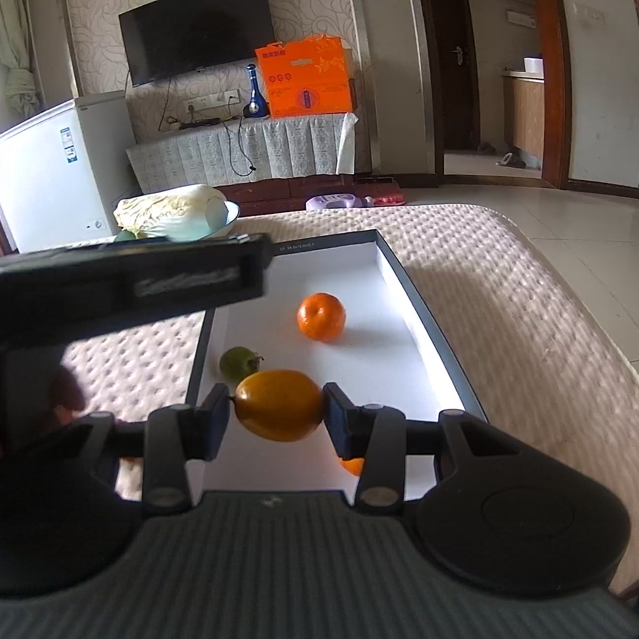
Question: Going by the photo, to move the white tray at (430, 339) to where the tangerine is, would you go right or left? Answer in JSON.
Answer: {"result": "left"}

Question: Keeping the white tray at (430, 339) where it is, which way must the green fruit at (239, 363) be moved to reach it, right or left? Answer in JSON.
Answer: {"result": "right"}

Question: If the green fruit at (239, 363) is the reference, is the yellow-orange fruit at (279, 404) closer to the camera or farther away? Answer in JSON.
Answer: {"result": "closer"}

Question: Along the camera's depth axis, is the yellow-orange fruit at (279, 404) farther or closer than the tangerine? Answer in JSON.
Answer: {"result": "closer"}

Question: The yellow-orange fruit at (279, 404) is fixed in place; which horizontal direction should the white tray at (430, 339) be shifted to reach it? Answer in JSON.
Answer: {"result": "left"}

